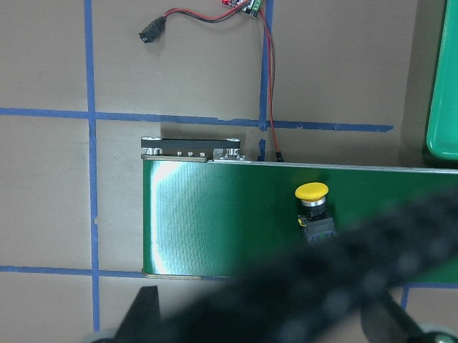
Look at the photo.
Quick one: lateral offset from the jaws to the yellow button? A rough figure will do.
82 millimetres right

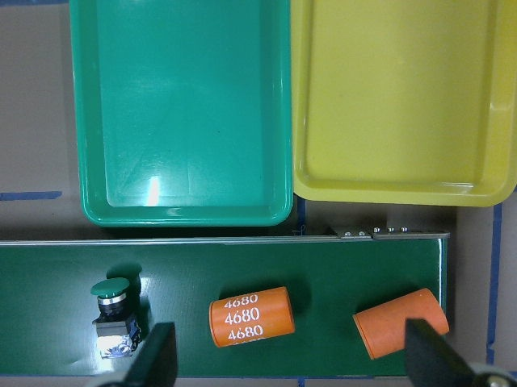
Quick one: lateral offset from the jaws to the green button? A rough figure will do.
168 millimetres left

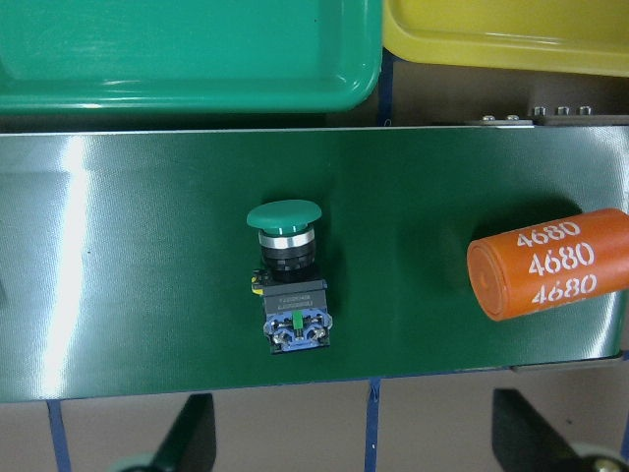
Quick one: lateral offset from the jaws to the green button seen at column 287, row 216? A rough figure will do.
27 millimetres left

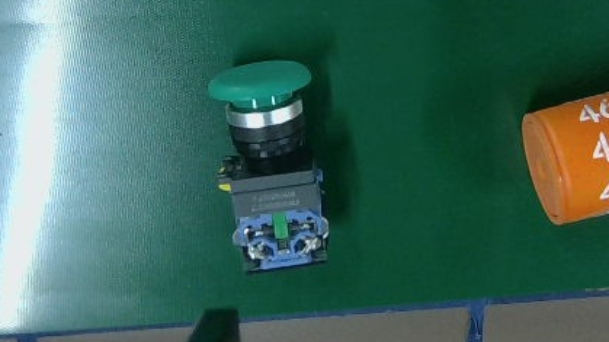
Quick one: lateral offset from the jaws to the green button seen at column 266, row 83? A rough figure will do.
59 millimetres left

